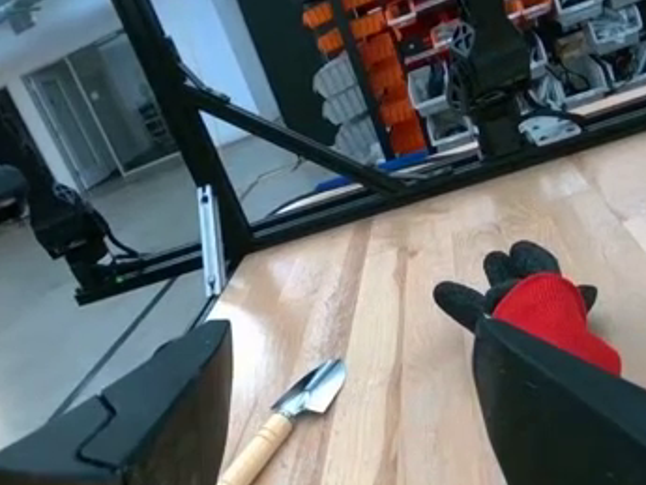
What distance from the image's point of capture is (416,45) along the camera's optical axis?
2502mm

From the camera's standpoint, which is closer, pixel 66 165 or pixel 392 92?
pixel 392 92

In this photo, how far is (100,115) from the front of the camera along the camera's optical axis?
4786mm

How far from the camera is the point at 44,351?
3.05 metres

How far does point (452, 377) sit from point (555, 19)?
6.956 feet

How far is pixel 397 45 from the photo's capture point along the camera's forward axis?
256.0cm

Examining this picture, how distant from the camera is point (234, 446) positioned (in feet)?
1.41

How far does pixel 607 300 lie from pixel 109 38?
4.90 m

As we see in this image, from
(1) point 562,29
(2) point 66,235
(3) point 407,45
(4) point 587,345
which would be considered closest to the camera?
(4) point 587,345

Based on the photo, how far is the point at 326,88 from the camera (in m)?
2.94

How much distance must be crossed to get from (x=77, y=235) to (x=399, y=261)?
0.48 meters

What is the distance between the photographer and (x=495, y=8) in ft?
2.10

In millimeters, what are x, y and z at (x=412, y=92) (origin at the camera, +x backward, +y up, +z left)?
(-2568, 632, -373)

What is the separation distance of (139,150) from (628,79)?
3720 millimetres

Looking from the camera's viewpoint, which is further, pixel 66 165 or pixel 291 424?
pixel 66 165

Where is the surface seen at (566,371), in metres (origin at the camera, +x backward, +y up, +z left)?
(-0.083, -0.017, -0.033)

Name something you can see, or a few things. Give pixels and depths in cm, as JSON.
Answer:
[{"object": "gloves", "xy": [536, 306], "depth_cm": 33.1}, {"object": "trowel", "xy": [279, 414], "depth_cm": 42.2}]

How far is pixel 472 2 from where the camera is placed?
24.93 inches
